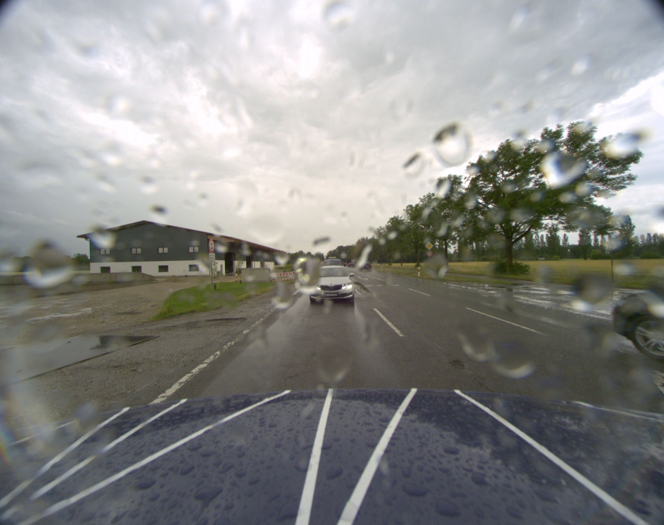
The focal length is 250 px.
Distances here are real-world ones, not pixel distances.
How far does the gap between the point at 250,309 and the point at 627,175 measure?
2946 cm

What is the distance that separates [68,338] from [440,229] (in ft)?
122

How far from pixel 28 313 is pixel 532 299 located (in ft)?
79.8

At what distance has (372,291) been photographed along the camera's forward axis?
13.1 m

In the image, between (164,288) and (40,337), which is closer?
(40,337)

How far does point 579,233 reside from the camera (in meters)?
22.0

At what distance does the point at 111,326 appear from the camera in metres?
8.92

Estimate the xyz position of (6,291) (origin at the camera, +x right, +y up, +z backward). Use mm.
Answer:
(-32387, -2942, -24345)

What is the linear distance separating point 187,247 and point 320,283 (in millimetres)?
45552

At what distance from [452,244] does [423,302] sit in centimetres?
3046

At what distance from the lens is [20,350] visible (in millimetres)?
6303

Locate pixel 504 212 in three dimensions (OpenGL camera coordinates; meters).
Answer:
(15.36, 4.46, -21.97)

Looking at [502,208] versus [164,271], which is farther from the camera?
[164,271]

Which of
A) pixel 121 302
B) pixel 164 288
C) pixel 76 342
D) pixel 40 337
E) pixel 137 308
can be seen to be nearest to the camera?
pixel 76 342

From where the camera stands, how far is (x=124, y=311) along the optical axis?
1248cm

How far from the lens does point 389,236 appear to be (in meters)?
49.8

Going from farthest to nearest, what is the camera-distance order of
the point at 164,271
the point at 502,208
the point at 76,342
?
the point at 164,271
the point at 502,208
the point at 76,342

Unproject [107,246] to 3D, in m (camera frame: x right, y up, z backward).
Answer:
(-42.21, 2.90, -46.10)

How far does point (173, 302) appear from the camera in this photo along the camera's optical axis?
46.8ft

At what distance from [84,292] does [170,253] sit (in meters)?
26.5

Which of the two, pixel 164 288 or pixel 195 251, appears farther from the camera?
pixel 195 251

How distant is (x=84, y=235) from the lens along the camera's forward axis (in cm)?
4518

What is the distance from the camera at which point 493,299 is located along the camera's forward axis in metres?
10.3
